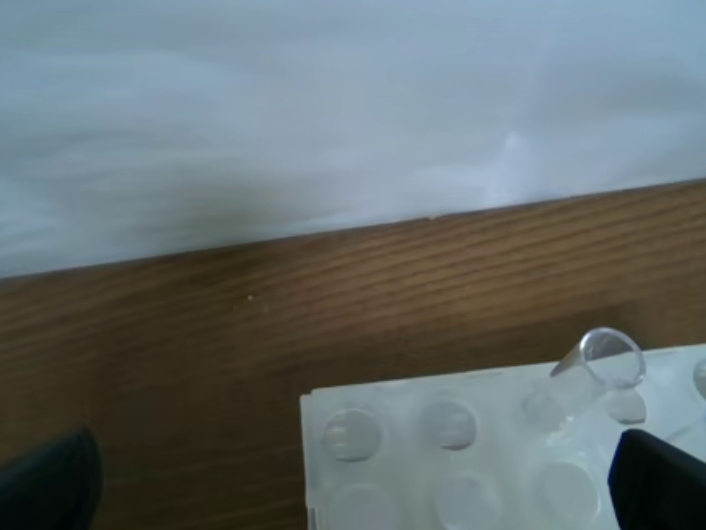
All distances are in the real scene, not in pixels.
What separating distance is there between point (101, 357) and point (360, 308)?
13.9 centimetres

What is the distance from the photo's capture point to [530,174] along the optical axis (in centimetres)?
30.9

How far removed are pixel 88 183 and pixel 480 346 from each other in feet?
0.71

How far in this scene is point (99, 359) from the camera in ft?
0.90

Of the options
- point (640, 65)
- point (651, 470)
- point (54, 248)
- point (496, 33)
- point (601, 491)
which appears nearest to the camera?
point (651, 470)

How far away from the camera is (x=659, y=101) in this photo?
28.0 cm

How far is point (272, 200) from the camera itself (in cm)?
29.1

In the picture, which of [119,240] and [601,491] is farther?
[119,240]

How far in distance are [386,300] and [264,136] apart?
0.11 m

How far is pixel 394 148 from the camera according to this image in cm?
27.3

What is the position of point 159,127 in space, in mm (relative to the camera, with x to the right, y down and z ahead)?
(-88, -63, 238)

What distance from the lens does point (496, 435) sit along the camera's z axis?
16.2 cm

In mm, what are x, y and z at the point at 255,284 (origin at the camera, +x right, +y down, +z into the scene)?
(-56, 11, 298)

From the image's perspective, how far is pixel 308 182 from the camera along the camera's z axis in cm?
28.4

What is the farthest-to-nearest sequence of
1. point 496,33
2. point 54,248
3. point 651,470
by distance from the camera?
point 54,248
point 496,33
point 651,470

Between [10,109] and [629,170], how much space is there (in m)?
0.33

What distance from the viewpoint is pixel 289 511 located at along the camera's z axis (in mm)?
231

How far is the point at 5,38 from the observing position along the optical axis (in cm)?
19.3

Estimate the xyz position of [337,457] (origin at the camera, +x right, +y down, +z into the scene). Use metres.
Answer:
(-0.005, 0.059, 0.159)

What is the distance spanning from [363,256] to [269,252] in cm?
5.6

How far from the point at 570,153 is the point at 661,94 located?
0.05m

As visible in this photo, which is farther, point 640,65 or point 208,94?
point 640,65

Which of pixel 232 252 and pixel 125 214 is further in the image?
pixel 232 252
